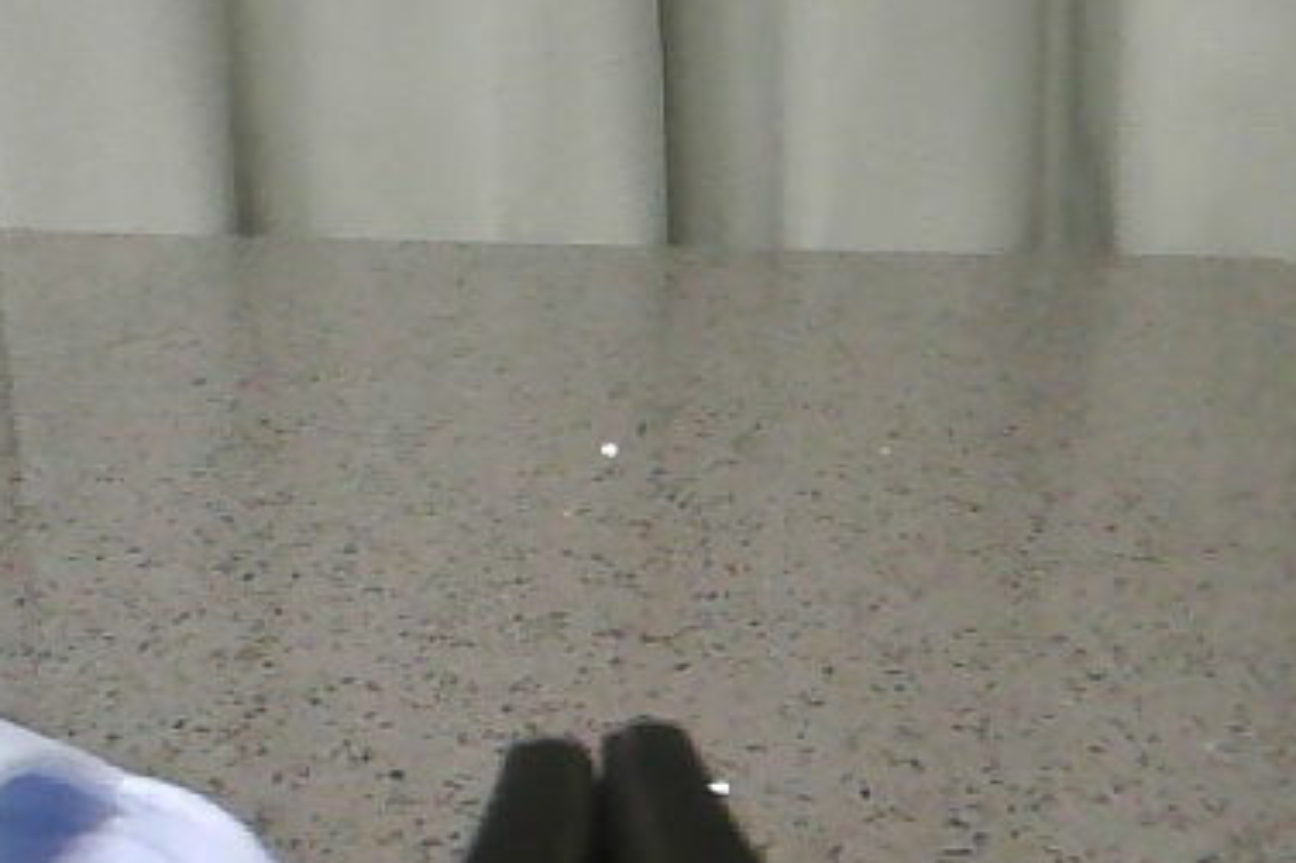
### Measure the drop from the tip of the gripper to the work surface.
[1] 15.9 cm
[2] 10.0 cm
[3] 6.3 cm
2

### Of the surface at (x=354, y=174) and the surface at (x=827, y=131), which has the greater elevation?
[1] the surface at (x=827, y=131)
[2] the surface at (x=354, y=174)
1

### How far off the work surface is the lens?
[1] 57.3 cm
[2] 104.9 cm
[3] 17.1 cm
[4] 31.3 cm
3

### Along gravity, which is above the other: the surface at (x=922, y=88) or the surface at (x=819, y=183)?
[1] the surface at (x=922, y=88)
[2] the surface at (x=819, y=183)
1

